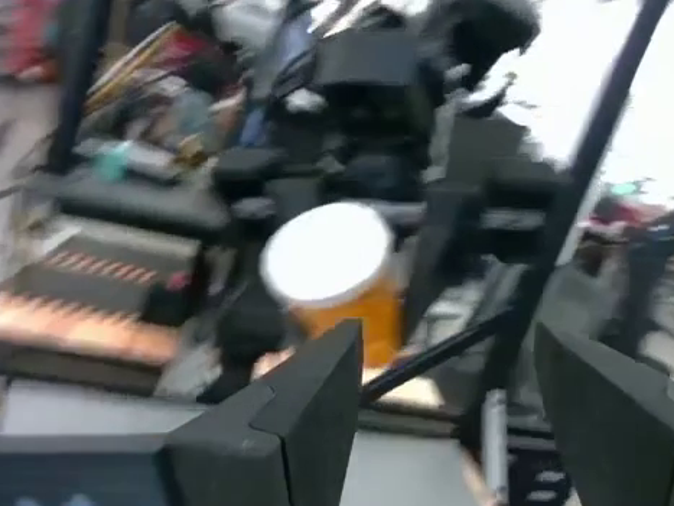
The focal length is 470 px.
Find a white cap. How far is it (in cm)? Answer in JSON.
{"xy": [328, 247], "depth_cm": 17.2}
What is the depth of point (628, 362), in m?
0.081
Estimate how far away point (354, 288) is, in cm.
16.0
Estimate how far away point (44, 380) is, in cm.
53.6
